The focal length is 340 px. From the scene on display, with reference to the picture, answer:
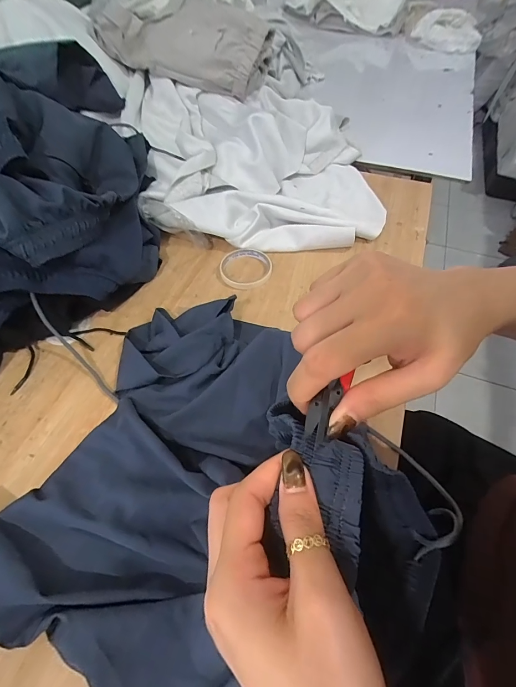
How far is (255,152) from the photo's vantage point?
68.0 cm

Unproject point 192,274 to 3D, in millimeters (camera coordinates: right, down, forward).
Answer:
(-114, -120, 581)

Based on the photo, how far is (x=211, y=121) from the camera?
0.69m

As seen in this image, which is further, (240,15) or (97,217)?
(240,15)

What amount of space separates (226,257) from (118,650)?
0.51 m

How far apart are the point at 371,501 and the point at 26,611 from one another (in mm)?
333

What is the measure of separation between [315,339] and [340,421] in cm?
4.4

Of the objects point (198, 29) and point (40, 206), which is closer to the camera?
point (40, 206)

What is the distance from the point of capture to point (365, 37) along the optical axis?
1.38 meters

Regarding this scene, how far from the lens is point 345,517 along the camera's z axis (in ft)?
0.58

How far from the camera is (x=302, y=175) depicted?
0.73m

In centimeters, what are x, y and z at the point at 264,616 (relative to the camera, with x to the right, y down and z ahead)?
(0.3, 10.3, 13.2)

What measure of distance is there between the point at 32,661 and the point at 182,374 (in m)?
0.30

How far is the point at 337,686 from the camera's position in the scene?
121 millimetres

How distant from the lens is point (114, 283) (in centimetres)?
48.7

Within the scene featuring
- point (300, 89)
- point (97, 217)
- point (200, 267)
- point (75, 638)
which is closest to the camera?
point (75, 638)

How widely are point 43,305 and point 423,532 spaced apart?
0.52 meters

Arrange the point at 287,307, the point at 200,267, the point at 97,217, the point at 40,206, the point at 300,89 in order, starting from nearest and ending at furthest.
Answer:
the point at 40,206, the point at 97,217, the point at 287,307, the point at 200,267, the point at 300,89

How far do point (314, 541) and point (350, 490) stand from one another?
0.142 ft

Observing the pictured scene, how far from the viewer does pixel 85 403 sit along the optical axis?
446mm

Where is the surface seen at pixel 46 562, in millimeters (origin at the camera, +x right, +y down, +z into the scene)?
(-202, 208, 330)

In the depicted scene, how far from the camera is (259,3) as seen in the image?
3.378 ft

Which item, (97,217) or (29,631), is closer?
(29,631)
